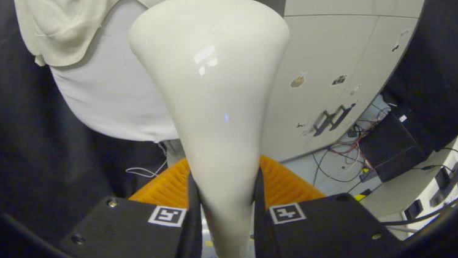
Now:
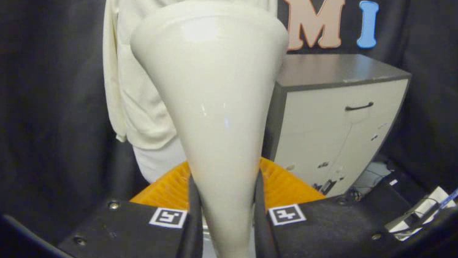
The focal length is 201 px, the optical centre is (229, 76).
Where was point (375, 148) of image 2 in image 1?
[393, 66]
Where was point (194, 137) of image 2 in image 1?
moved
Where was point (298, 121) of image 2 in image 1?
out of view
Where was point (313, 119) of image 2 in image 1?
out of view
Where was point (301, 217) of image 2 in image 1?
on the gripper
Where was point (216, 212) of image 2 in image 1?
moved
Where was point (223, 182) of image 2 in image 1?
moved
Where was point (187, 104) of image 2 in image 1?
moved
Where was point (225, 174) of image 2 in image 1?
moved
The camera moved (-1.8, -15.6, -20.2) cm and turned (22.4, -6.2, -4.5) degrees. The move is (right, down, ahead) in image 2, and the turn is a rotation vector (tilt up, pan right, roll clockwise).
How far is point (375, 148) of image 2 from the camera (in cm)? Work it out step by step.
Same point in image 1: (393, 66)
Lens distortion: too large to triangulate
Depth: about 61.0 cm
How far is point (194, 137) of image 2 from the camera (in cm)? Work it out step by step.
Same point in image 1: it moved, so can't triangulate
Depth: about 10.8 cm
